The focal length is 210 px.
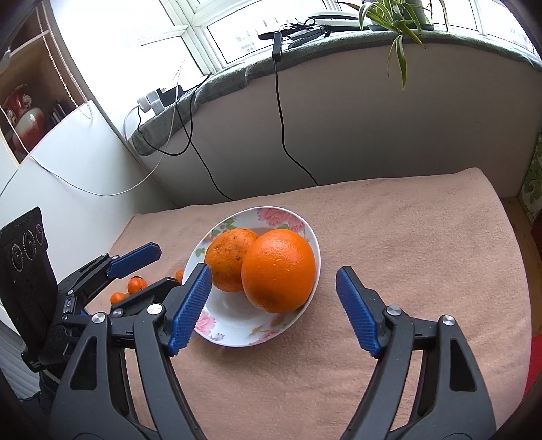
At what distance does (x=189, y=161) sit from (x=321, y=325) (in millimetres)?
490

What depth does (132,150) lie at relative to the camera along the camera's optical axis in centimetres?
53.1

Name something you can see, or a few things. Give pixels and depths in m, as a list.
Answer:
- floral plate (291,217): 0.247 m

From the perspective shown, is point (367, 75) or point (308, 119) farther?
point (308, 119)

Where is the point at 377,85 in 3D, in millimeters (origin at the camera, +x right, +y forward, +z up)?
(182, 276, 222)

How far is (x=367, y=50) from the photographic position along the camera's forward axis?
0.768ft

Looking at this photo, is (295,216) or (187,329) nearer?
(187,329)

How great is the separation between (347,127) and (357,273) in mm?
278

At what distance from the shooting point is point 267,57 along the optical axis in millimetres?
293

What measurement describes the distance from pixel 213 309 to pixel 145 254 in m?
0.11

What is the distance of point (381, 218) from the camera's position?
228 mm

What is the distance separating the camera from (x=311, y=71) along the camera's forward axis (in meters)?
0.29

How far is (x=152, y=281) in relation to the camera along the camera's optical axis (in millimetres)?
320

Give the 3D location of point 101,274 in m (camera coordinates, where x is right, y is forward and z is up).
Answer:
(-0.158, 0.139, -0.057)

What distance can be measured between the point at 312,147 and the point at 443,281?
0.34m

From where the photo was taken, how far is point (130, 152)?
1.766ft

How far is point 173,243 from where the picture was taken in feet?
1.19

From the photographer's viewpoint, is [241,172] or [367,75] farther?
[241,172]
